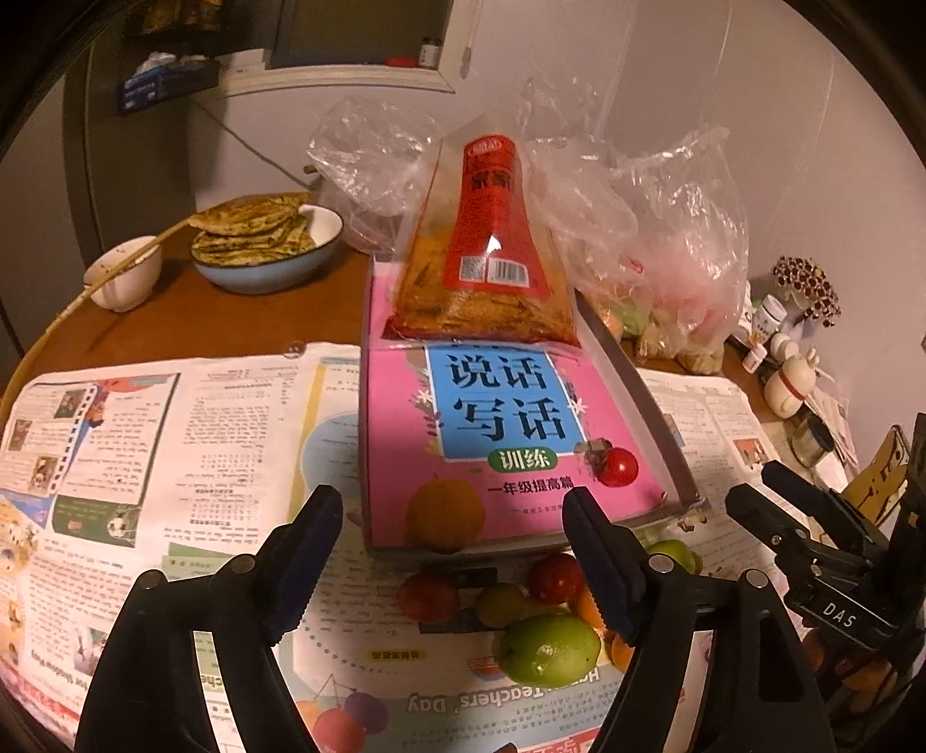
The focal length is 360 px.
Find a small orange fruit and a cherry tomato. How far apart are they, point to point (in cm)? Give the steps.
Small orange fruit: pixel (444, 516), depth ≈ 16.3 cm
Cherry tomato: pixel (618, 466), depth ≈ 22.2 cm
Gap across the image ≈ 11.6 cm
Depth gap = 22.2 - 16.3 = 5.9 cm
Distance = √(gap across the image² + depth gap²) = √(11.6² + 5.9²) = 13.0 cm
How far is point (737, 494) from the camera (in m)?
0.134
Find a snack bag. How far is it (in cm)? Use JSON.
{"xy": [486, 255], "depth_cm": 27.9}
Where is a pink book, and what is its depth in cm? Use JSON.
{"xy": [503, 417], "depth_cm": 26.2}
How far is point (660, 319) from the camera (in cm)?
36.0
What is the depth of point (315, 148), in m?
0.315
